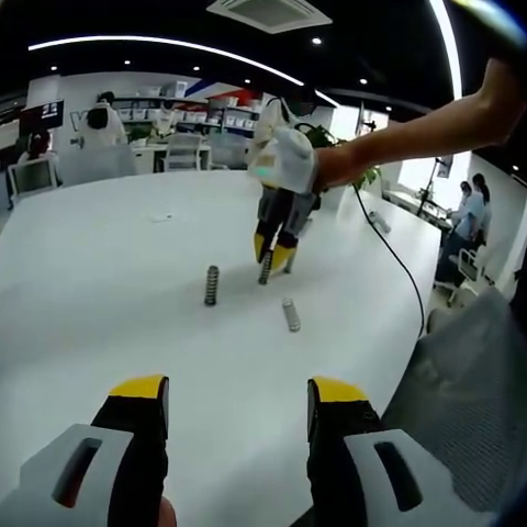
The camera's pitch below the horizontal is 30 deg.
